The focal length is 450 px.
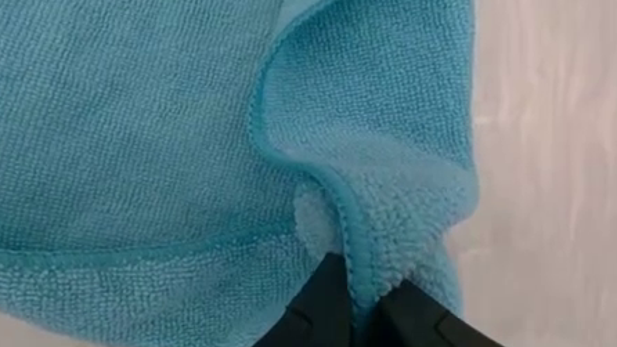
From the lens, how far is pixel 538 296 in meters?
0.17

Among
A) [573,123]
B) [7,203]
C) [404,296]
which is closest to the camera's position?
[404,296]

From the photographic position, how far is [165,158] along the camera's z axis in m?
0.15

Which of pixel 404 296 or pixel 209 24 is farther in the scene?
pixel 209 24

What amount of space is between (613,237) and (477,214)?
54 millimetres

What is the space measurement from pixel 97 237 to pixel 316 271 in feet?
0.28

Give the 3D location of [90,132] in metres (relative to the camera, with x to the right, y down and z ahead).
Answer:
(-0.070, -0.013, 0.145)

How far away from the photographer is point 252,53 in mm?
153

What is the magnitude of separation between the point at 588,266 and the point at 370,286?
5.03 inches

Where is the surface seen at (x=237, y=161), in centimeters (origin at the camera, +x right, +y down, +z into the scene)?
(-2.3, -0.4, 14.9)

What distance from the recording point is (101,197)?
5.71 inches

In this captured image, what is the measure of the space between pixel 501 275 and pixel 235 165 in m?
0.11

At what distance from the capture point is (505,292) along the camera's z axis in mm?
165

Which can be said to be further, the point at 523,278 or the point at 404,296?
the point at 523,278

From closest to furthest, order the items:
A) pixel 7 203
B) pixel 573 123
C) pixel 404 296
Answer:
1. pixel 404 296
2. pixel 7 203
3. pixel 573 123

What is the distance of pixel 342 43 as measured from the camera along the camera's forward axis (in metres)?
0.14

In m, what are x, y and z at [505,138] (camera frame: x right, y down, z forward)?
(0.076, -0.013, 0.170)

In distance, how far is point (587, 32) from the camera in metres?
0.17

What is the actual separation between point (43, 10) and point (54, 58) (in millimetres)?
16

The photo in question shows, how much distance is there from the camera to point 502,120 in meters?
0.17

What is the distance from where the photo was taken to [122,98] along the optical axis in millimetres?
148

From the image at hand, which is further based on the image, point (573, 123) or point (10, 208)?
point (573, 123)
